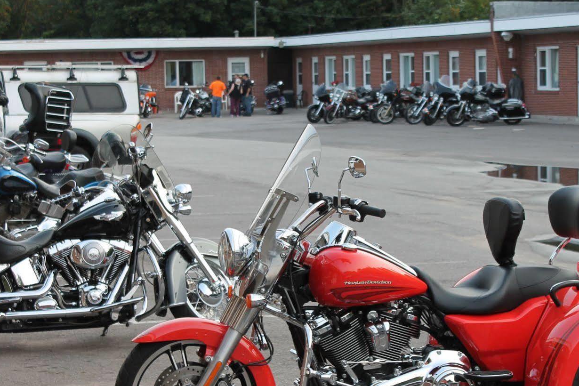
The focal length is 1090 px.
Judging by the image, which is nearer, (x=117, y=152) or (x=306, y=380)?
(x=306, y=380)

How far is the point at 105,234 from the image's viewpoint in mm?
7738

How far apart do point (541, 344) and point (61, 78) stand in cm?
1493

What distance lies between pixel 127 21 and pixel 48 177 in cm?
5251

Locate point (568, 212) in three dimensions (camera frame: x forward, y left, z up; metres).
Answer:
(5.28, -1.35, -0.09)

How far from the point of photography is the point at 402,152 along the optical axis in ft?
86.6

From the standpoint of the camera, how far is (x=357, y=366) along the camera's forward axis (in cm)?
508

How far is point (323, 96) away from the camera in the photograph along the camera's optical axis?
4176cm

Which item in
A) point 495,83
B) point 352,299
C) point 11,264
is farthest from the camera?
point 495,83

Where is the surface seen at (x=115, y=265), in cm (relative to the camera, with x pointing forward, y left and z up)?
(769, 123, -51)

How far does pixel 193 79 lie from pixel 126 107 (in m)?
35.7

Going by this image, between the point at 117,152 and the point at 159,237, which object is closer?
the point at 117,152

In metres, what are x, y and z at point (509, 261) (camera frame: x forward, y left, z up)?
(5.46, -1.11, -0.34)

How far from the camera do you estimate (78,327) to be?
7.63 meters

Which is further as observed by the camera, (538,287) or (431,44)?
(431,44)

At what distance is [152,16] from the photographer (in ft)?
203

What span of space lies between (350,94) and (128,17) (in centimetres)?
2454

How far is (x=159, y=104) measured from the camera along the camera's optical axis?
5429 centimetres

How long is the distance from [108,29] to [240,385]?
2430 inches

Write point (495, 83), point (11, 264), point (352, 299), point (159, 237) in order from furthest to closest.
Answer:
1. point (495, 83)
2. point (159, 237)
3. point (11, 264)
4. point (352, 299)

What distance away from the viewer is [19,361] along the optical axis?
296 inches

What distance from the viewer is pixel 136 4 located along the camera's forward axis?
62711mm

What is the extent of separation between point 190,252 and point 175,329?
2.79 metres
